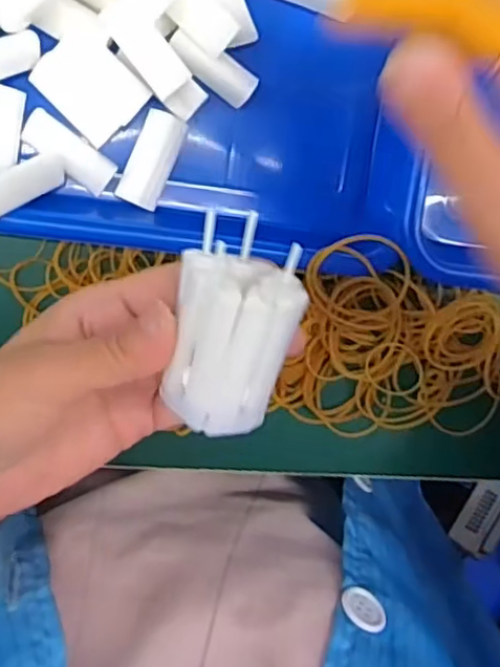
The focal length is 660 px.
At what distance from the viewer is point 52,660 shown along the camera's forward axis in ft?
0.744

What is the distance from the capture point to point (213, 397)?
22.9 cm

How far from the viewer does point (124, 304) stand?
0.854ft

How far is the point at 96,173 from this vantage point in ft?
1.001

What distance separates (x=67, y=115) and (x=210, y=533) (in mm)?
208

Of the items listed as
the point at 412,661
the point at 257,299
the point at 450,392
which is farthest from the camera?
the point at 450,392

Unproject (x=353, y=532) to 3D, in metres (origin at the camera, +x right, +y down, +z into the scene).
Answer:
(0.052, 0.101, 0.349)

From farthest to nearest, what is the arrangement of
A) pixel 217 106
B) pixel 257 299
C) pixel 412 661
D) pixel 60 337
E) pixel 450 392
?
pixel 450 392 > pixel 217 106 > pixel 412 661 > pixel 60 337 > pixel 257 299

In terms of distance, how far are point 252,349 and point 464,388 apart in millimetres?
204

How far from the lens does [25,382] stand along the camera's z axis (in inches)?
9.29

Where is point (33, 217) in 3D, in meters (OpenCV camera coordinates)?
(-0.099, -0.053, 0.292)

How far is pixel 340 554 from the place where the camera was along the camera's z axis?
12.74 inches

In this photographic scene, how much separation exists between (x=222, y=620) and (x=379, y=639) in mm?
67

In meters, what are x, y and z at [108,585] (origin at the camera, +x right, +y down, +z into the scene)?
(-0.057, 0.101, 0.270)

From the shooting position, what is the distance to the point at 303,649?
26.9 cm

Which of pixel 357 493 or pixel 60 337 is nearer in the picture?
pixel 60 337

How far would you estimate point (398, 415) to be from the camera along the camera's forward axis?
377 millimetres

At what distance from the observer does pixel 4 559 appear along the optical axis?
26.2 centimetres

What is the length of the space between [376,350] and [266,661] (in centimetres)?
16.4

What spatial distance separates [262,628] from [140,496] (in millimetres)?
97

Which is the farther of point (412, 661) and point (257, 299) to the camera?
point (412, 661)

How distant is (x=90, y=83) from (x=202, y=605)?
233mm

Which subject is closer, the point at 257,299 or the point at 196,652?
the point at 257,299
